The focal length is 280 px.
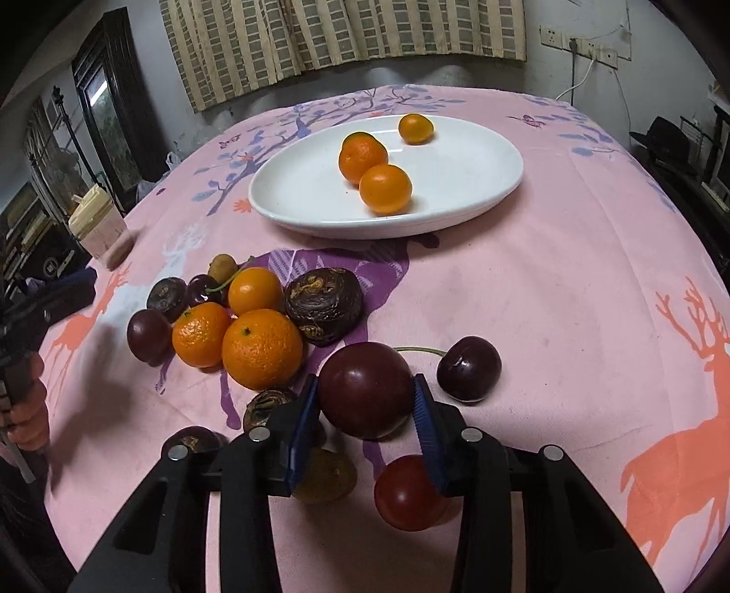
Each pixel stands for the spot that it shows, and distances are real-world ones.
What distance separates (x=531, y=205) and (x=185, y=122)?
170.0cm

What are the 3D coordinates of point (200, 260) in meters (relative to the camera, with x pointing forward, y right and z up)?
(0.234, -0.160, 0.049)

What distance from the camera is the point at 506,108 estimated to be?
0.374m

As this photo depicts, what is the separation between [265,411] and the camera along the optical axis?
115mm

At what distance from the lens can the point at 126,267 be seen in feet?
0.889

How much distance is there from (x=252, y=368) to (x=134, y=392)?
0.132 metres

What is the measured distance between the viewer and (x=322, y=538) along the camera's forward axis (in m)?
0.091

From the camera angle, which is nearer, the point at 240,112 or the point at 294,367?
the point at 294,367

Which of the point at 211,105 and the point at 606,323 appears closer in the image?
the point at 606,323

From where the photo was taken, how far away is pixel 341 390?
103 millimetres

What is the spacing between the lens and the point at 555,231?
17.0 cm

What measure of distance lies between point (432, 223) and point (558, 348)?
0.334 ft

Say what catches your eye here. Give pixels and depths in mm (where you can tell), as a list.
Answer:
- dark purple plum (365,387): 102 mm
- white plate (474,200)
- red fruit (408,492): 81 mm
- cherry (468,368): 109 mm

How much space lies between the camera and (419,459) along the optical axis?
92 millimetres

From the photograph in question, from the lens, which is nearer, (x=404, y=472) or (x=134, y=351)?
(x=404, y=472)

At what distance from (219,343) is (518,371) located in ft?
0.533

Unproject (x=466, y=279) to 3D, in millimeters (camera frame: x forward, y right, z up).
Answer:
(162, 60, 19)

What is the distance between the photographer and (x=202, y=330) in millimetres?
142
